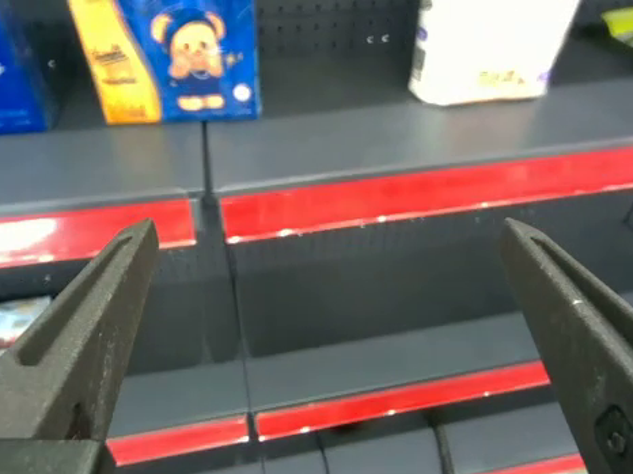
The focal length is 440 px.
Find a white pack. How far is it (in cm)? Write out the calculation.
Location: (488, 50)
Edges: (414, 52), (558, 52)
Apparent size = 558 − 414 = 144 px
Actual size ≈ 15.3 cm
Distance = focal length × actual size / apparent size = 440 × 15.3 / 144 = 46.8 cm
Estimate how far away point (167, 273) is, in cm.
84.3
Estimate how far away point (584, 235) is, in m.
0.95
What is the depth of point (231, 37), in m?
0.42
